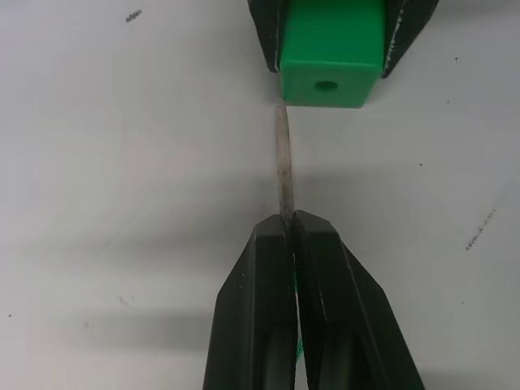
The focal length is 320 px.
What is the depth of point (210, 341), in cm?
6.0
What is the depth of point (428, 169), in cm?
10.5
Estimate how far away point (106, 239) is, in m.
0.12
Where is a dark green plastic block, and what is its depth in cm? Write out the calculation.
Position in the image: (331, 61)
Opposite edges: (281, 53), (383, 53)
Span in pixels = 383 − 281 = 102 px
Real span ≈ 2.7 cm
Depth = focal length × real span ÷ span in pixels = 320 × 2.7 ÷ 102 = 8.5 cm
